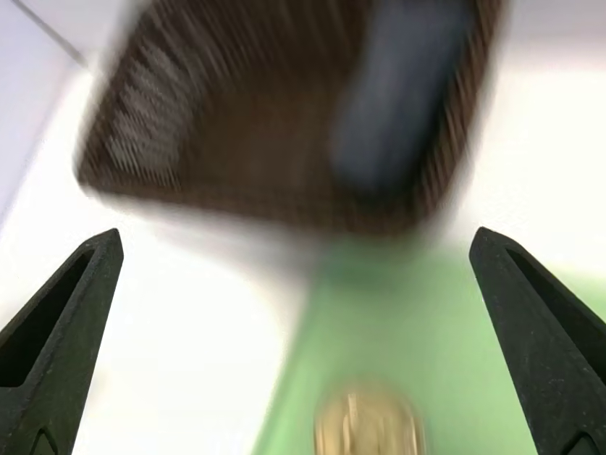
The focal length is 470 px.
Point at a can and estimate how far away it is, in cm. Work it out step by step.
Pixel: (369, 442)
Endpoints: (313, 446), (423, 446)
Span in pixels = 423 - 313 = 110 px
Actual span: about 6.4 cm
Distance = focal length * actual span / span in pixels = 470 * 6.4 / 110 = 27.3 cm
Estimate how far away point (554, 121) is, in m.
0.315
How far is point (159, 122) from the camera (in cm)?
43.2
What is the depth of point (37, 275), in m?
0.514
